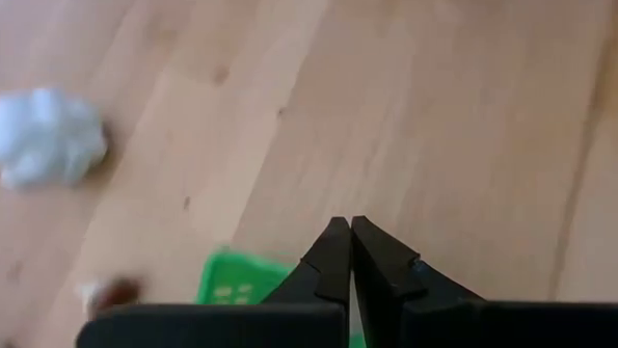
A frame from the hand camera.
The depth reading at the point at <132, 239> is two hundred eighteen millimetres.
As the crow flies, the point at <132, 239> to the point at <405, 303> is two hundred eight millimetres.
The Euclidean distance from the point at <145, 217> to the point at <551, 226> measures two hundred fifty-five millimetres.
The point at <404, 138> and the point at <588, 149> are one hundred seventeen millimetres apart.
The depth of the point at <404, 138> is two hundred nineteen millimetres.
